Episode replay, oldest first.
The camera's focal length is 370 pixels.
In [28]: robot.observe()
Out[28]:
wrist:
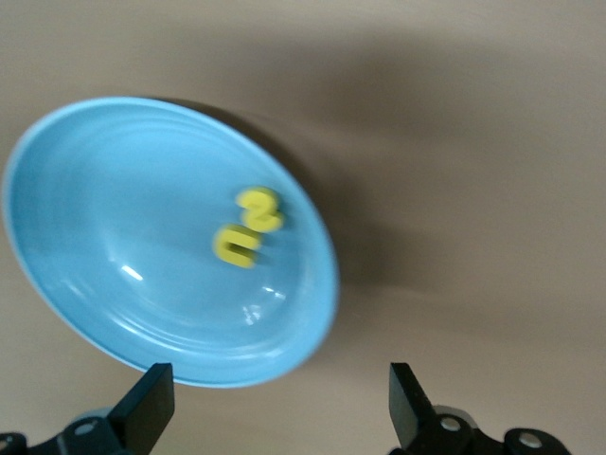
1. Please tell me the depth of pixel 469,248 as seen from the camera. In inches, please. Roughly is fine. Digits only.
8
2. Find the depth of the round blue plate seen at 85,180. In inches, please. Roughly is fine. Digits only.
8
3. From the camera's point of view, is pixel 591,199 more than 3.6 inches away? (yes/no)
Yes
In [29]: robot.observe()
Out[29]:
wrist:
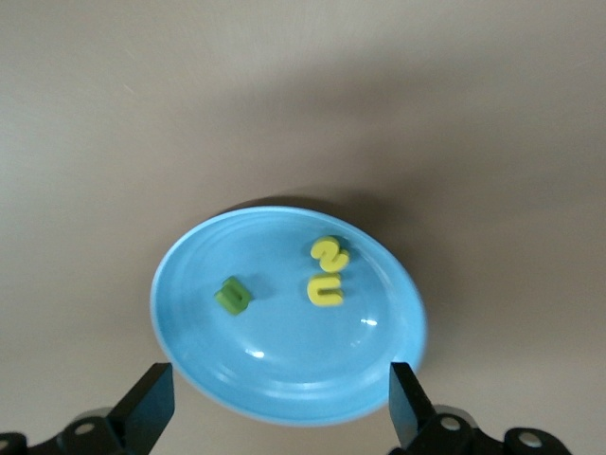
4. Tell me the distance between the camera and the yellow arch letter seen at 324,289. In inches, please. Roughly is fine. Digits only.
10
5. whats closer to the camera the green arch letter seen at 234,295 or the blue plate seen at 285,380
green arch letter
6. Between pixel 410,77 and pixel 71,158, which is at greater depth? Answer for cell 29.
pixel 71,158
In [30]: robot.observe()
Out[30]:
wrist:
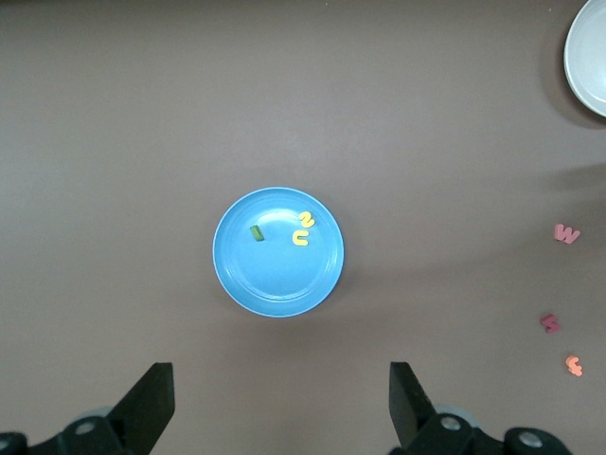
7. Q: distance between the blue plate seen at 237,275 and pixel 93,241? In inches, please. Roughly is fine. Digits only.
9
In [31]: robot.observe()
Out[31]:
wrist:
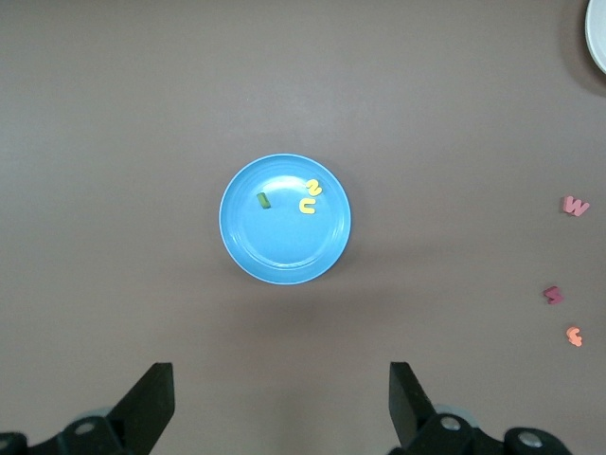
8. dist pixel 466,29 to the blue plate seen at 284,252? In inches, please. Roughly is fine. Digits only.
17
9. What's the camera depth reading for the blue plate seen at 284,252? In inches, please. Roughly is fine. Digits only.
22
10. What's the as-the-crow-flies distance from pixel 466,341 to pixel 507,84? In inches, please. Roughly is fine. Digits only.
16
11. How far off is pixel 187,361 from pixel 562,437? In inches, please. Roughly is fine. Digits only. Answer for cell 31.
25
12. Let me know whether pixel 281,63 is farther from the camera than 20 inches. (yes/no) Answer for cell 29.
No
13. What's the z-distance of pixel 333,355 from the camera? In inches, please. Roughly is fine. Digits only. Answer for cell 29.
11
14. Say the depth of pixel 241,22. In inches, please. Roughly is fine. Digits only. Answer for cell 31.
21
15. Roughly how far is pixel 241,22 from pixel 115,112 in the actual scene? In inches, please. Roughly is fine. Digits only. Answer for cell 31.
9
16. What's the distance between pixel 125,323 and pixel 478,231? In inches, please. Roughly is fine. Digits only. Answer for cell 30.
23
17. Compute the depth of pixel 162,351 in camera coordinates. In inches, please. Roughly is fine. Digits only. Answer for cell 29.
13
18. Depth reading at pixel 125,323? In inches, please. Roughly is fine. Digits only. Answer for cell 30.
23
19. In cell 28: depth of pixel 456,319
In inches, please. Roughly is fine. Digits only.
9
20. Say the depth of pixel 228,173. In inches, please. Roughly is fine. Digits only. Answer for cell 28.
8
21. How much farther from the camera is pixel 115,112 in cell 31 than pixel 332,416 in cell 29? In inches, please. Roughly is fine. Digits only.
10
